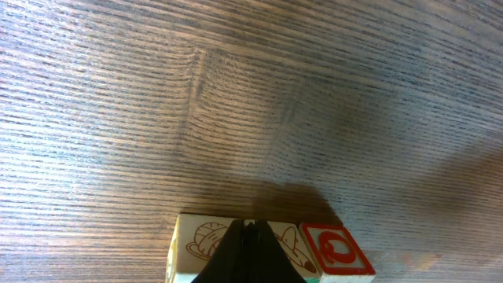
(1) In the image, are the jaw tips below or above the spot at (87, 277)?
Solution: The jaw tips appear above the spot at (87, 277) in the image.
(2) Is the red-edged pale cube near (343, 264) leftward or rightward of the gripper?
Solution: Hmm, right.
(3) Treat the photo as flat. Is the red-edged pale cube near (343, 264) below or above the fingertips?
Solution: In the photo, the red-edged pale cube near (343, 264) is below the fingertips.
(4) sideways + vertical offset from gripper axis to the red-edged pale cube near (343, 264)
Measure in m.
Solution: It's 0.041 m to the right and 0.027 m down in the gripper's frame.
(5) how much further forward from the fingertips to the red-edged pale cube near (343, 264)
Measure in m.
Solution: I'd say 0.007 m.
